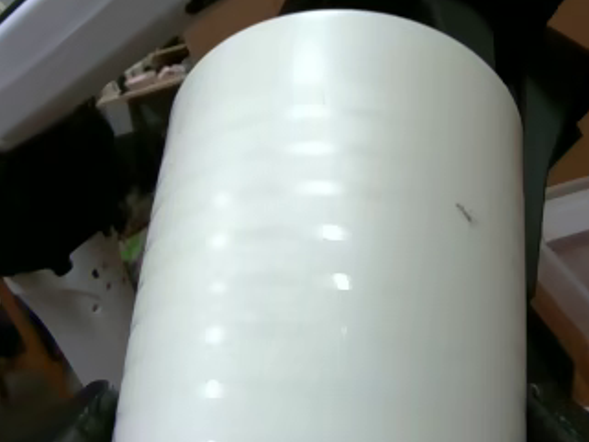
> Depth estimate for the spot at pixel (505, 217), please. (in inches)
It's roughly 3.7 in from the lens.
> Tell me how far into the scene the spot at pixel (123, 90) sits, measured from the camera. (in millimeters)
Around 3185 mm.
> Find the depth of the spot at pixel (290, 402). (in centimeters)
7.0 cm from the camera.
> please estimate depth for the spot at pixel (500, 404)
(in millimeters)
Estimated at 79 mm.
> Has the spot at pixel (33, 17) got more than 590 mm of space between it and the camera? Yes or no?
No
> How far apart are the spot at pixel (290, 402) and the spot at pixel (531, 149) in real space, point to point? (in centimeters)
~8.8 cm
